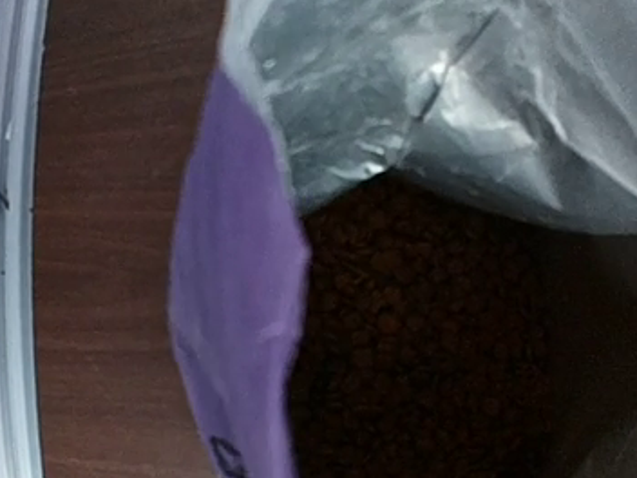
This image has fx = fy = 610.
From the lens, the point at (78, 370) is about 35.4 cm away.
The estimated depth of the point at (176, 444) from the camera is 34.6 cm.
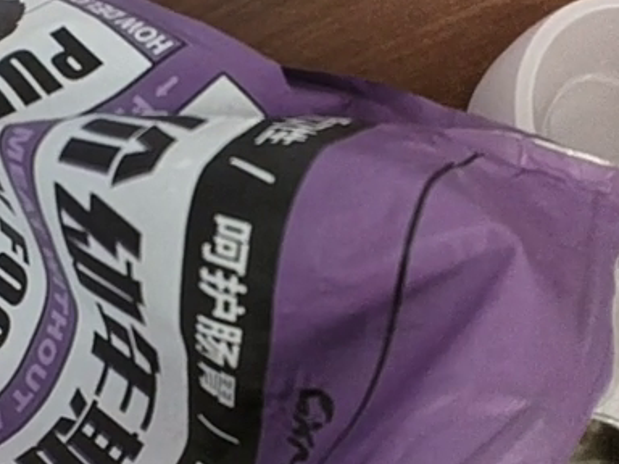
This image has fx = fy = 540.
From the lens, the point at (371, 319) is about 7.4 cm away.
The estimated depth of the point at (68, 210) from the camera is 9.7 cm.
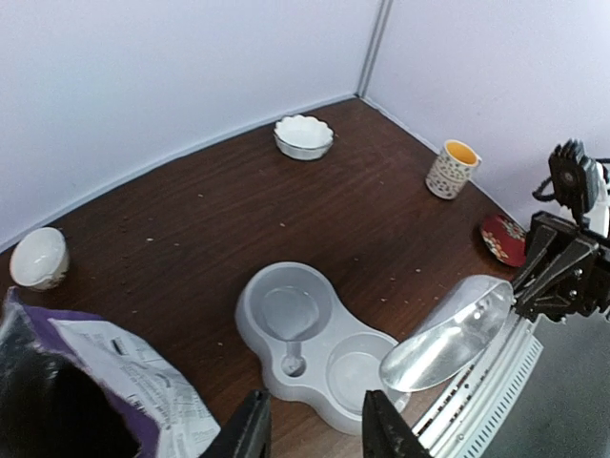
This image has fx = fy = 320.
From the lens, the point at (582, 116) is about 52.5 cm away.
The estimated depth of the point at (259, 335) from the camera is 42.2 cm.
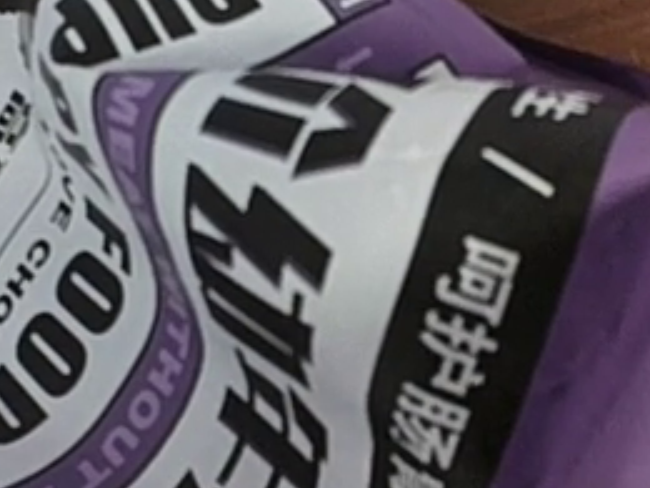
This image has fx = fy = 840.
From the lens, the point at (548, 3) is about 29.4 cm away.
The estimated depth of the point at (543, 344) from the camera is 8.4 cm.
